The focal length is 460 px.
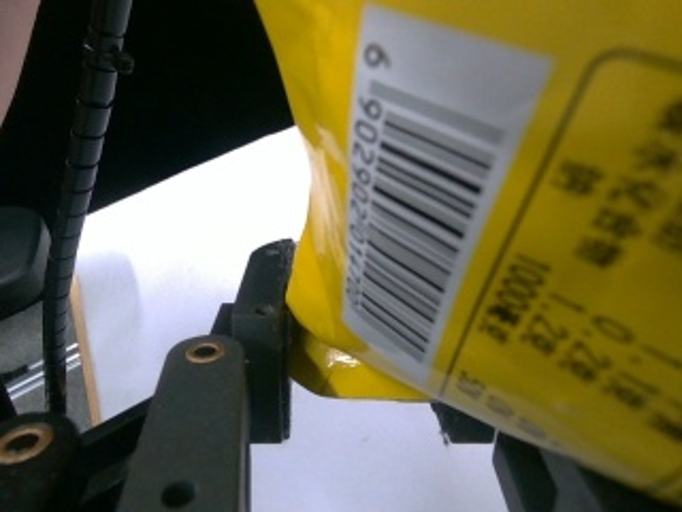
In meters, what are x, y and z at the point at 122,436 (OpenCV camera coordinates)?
(-0.033, 0.027, 0.067)

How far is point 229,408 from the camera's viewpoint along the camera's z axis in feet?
0.198

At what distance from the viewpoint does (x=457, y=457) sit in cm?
18.7

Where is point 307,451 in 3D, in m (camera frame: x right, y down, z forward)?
(-0.014, 0.084, 0.199)

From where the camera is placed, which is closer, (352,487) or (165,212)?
(352,487)

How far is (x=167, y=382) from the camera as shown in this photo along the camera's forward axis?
6.5 centimetres

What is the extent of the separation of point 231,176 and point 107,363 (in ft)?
0.572

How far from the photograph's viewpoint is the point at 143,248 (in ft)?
1.055

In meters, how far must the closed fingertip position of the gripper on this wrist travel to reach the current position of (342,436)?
0.114

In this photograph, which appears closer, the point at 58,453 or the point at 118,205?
the point at 58,453

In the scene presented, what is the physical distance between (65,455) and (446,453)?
16.4cm

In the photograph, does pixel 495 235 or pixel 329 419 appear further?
pixel 329 419

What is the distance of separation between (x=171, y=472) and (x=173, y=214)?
0.319 m

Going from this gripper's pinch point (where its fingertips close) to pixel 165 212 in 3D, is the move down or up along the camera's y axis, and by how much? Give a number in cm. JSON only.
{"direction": "up", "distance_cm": 4.0}

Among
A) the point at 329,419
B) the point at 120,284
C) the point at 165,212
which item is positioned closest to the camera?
the point at 329,419

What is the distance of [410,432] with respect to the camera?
0.197 meters

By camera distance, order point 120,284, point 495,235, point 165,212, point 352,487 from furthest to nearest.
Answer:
point 165,212
point 120,284
point 352,487
point 495,235

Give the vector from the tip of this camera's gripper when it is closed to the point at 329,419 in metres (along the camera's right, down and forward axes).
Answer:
(-0.008, 0.067, 0.095)

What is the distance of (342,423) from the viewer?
0.206m

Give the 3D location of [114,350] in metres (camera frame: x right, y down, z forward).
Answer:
(-0.130, 0.054, 0.258)

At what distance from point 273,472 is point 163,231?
203 millimetres

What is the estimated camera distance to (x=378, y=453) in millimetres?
193

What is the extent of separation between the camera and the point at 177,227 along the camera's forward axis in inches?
13.08

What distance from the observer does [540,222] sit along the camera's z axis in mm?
43

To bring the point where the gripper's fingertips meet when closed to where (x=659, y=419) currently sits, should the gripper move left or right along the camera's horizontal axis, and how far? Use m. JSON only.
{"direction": "right", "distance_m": 0.028}

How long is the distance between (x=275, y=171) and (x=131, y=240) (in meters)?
0.120

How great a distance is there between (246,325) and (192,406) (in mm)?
23
